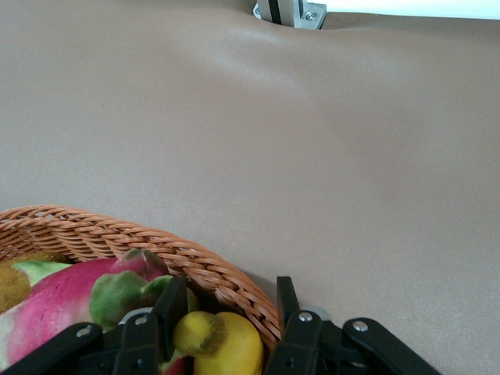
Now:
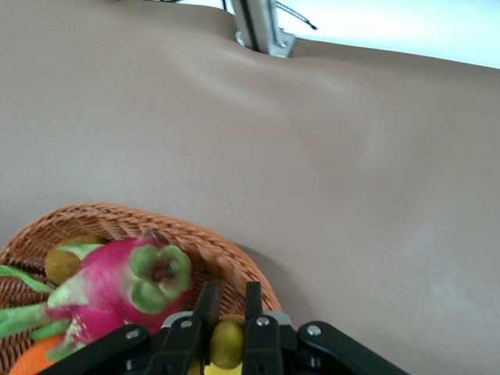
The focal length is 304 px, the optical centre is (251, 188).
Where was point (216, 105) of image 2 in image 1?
[224, 90]
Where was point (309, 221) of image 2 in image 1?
[352, 241]
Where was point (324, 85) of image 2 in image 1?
[367, 62]
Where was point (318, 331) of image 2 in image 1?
on the gripper
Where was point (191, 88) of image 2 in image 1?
[194, 72]
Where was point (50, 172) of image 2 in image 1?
[18, 173]
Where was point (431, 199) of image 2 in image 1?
out of view
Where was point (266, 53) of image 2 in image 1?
[291, 26]
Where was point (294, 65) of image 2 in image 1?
[326, 37]
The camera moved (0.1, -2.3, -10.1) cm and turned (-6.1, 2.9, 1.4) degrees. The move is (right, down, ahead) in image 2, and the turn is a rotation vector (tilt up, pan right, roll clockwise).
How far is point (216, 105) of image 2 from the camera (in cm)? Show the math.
In image 1: (224, 90)
Lens distortion: small
Corrected for the turn = (224, 90) rotated by (6.1, -2.9, -1.4) degrees = (204, 53)
Disparity in y = 53 − 105 = -52 px
Pixels from centre = 53 − 188 = -135 px
Depth = (focal length × move down − pixels from centre × move ahead) / disparity = (304 × (-2.3) − (-135) × (-10.1)) / (-52) = (-699.2 − 1363.5) / (-52) = -2062.7 / (-52) = 39.7 cm
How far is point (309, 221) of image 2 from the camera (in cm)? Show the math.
In image 1: (352, 241)
Lens distortion: small
Corrected for the turn = (352, 241) rotated by (6.1, -2.9, -1.4) degrees = (335, 205)
Disparity in x = 335 − 309 = 26 px
Pixels from centre = 335 − 251 = 84 px
Depth = (focal length × move right − pixels from centre × move ahead) / disparity = (304 × 0.1 − 84 × (-10.1)) / 26 = (30.4 − (-848.4)) / 26 = 878.8 / 26 = 33.8 cm
